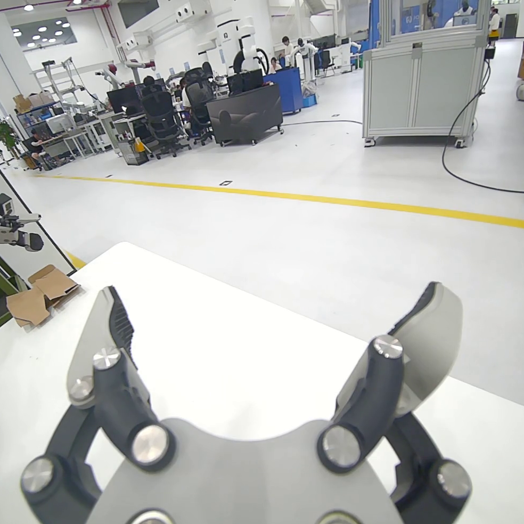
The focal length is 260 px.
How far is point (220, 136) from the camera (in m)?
3.503
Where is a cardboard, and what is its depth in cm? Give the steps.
Pixel: (51, 286)
Edges: (15, 318), (64, 273)
Size in pixels = sqrt((64 - 15)^2 + (318 - 273)^2) = 67 px
Actual size: about 14.3 cm
Depth = focal length * actual size / size in pixels = 260 * 14.3 / 67 = 55.5 cm
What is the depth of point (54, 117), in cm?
345.4
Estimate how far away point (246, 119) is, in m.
3.312
